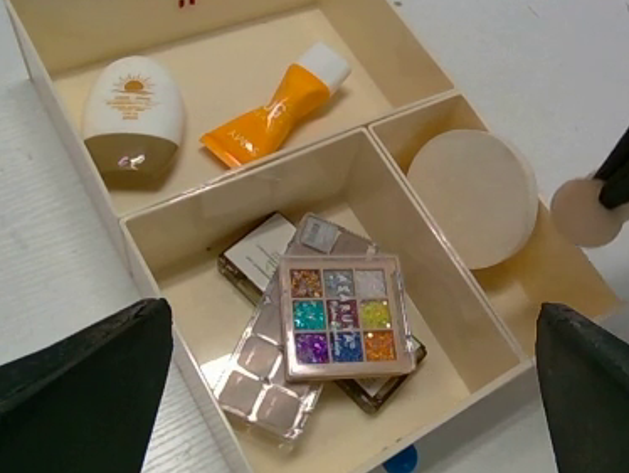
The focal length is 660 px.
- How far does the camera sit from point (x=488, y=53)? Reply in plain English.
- 54 cm.
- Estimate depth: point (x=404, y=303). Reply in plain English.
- That's 38 cm.
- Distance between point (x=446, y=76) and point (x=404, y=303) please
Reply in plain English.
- About 15 cm.
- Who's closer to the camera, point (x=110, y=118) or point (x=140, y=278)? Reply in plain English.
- Point (x=140, y=278) sits closer.
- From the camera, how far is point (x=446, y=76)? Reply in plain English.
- It's roughly 42 cm from the lens.
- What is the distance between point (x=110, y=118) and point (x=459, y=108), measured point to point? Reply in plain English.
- Best guess: 22 cm.
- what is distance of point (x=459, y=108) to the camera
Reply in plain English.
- I'd estimate 42 cm.
